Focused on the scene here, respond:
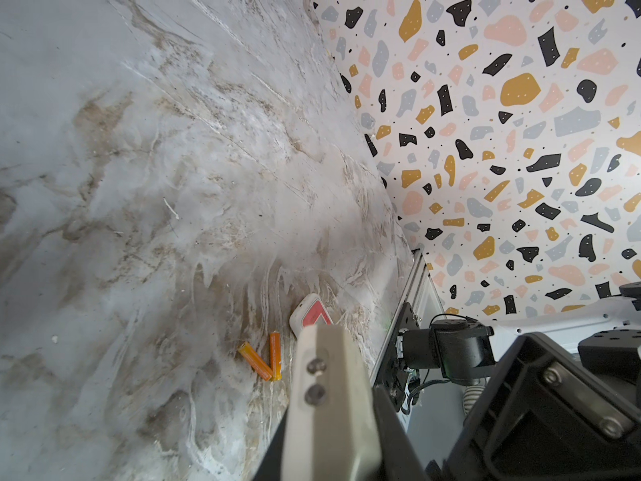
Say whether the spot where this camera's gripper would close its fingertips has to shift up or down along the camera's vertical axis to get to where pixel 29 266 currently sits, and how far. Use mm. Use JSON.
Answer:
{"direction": "up", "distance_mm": 41}

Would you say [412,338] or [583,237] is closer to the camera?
[412,338]

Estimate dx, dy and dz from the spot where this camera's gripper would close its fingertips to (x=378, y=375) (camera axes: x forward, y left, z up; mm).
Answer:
(317, -86, -143)

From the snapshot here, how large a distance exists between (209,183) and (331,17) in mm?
555

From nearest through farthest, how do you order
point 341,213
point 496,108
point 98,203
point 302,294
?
point 98,203
point 302,294
point 341,213
point 496,108

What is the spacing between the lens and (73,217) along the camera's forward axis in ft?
0.611

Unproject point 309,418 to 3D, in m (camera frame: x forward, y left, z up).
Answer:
(0.061, 0.002, -0.038)

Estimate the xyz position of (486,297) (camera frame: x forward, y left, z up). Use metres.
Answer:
(0.707, -0.456, -0.146)

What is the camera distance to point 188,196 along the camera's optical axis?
0.252 meters

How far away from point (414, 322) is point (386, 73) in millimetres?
517

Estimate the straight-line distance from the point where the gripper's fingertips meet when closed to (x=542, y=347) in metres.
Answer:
0.101

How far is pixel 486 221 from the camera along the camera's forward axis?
25.10 inches

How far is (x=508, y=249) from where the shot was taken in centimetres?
63.9

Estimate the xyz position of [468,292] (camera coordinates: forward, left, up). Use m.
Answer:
(0.722, -0.413, -0.135)

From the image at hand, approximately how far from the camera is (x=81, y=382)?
166mm

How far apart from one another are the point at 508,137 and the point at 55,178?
0.701 metres

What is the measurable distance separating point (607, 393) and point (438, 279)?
2.255ft

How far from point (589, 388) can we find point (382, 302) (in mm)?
387

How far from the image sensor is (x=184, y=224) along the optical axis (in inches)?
9.46

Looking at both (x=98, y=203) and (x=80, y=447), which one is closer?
(x=80, y=447)

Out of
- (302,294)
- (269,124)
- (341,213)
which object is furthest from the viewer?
(341,213)

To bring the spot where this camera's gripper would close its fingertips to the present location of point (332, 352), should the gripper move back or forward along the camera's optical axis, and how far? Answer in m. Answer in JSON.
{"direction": "back", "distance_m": 0.018}

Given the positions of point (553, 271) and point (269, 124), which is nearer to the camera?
point (269, 124)

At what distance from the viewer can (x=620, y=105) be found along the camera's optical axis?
472mm

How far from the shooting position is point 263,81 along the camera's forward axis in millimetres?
378

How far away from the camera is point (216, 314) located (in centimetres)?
24.0
